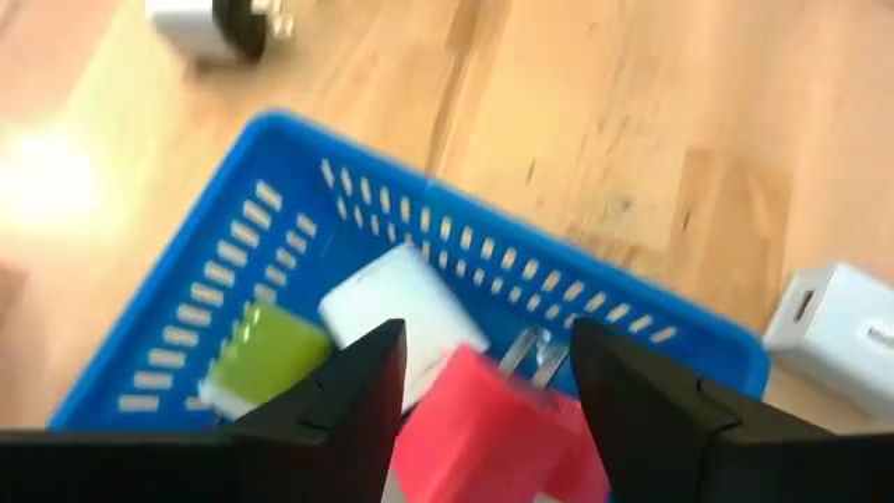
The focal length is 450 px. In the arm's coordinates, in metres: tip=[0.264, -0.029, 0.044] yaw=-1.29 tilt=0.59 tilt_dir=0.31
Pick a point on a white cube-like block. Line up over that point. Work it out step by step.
White cube-like block: pixel (830, 333)
Going straight down, the gripper lands at: (482, 344)
Offset right in the image ~ 0.110 m
Offset up in the image ~ 0.003 m
Image right, in the arm's axes = (cos(yaw), sin(yaw)) = (cos(-1.29), sin(-1.29)) = (0.277, -0.961)
Image up, in the arm's axes = (-sin(yaw), cos(yaw)) = (0.961, 0.277)
Move = offset right * image right + offset up * image up = 0.110 * (0.277, -0.961) + 0.003 * (0.961, 0.277) = (0.033, -0.105) m
Goal = tip + move = (0.264, -0.029) + (0.033, -0.105) = (0.297, -0.134) m
Length of the move = sqrt(0.033**2 + (-0.105)**2) = 0.110 m
Lined up before moving (within 0.02 m)? 0.110 >= 0.02, so no
